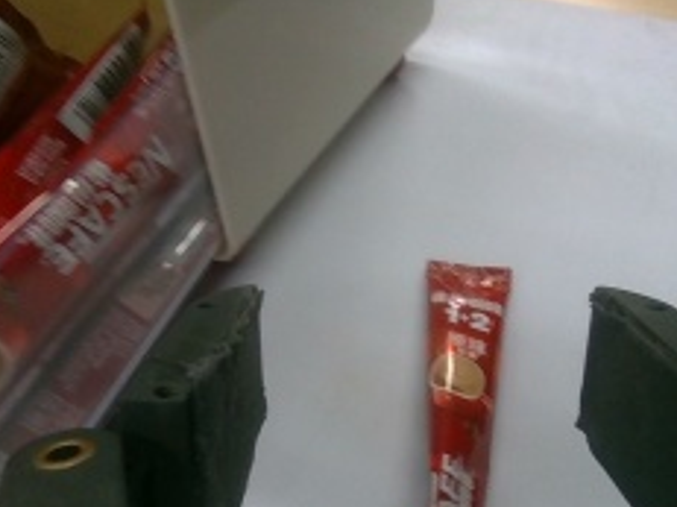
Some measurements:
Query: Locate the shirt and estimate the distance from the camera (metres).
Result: can't see any shirt
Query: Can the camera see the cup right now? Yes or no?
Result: no
Query: How much distance separates the camera from the loose red foil stick sachet? Measure in metres.
Result: about 0.148 metres
Query: which of the spot at (7, 162) and the spot at (142, 13) does the camera see from farther away
Result: the spot at (142, 13)
